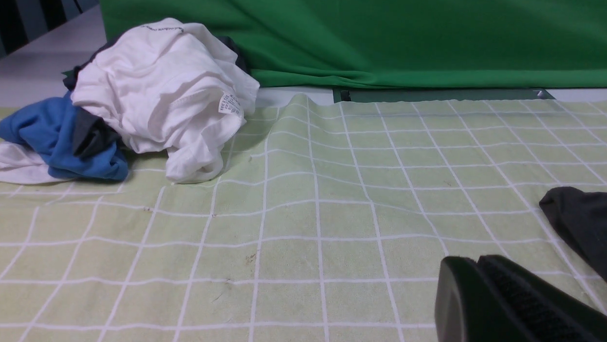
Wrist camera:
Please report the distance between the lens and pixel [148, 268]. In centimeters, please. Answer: approx. 32.9 cm
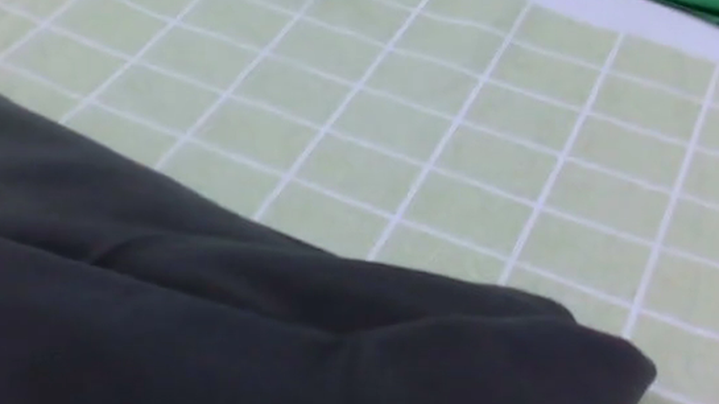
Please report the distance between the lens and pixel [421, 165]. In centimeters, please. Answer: approx. 54.7 cm
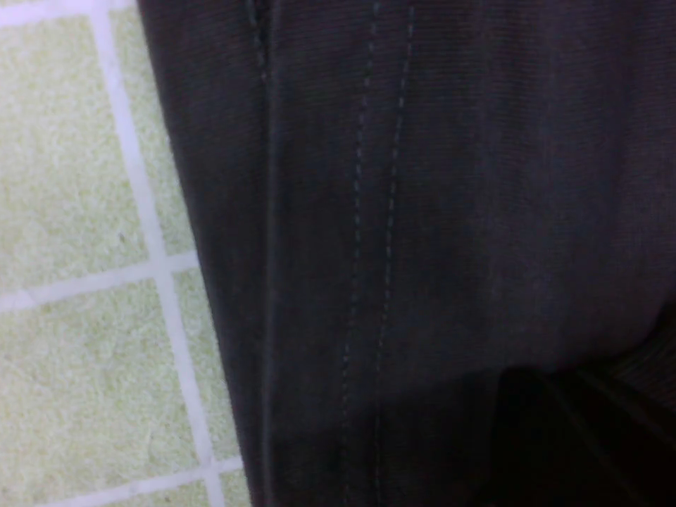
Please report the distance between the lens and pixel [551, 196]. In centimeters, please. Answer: approx. 10.9 cm
